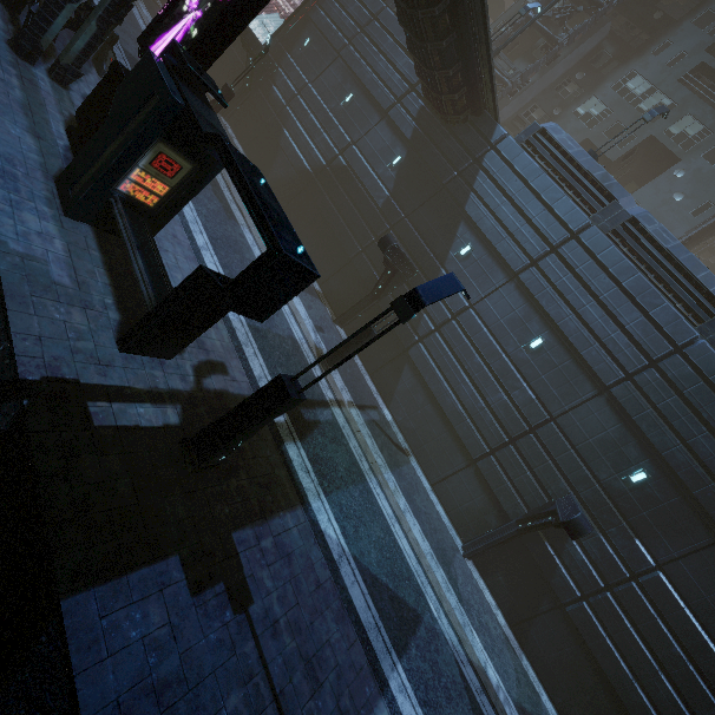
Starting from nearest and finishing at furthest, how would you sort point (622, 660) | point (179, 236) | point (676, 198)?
1. point (179, 236)
2. point (622, 660)
3. point (676, 198)

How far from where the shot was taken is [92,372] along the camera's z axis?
6344mm

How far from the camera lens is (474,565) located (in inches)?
628

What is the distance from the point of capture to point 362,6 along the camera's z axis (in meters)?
22.7

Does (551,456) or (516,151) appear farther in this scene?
(516,151)

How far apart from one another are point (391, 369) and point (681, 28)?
1383 inches

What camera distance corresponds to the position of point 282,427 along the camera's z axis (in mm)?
10039

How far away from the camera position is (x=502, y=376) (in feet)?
53.8

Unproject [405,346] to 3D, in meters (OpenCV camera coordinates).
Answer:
(2.34, -0.56, 18.41)

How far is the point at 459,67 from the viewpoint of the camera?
1566 centimetres

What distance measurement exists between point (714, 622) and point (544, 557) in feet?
17.3

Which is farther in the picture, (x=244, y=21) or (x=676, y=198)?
(x=676, y=198)

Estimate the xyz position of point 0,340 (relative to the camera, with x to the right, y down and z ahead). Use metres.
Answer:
(-5.25, -0.26, 5.60)

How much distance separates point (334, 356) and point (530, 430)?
28.9ft

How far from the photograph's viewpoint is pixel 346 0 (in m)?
23.1

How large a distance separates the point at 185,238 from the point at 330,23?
2117cm

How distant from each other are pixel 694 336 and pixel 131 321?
18.1 metres

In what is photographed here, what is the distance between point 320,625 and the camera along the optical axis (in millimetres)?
7231

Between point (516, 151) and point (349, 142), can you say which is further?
point (349, 142)

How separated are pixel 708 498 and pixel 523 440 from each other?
6086mm

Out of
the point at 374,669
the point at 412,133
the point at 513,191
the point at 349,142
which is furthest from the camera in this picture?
the point at 349,142

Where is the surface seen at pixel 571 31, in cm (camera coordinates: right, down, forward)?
(1634, -2489, 2837)

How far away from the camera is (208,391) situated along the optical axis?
8.45 meters
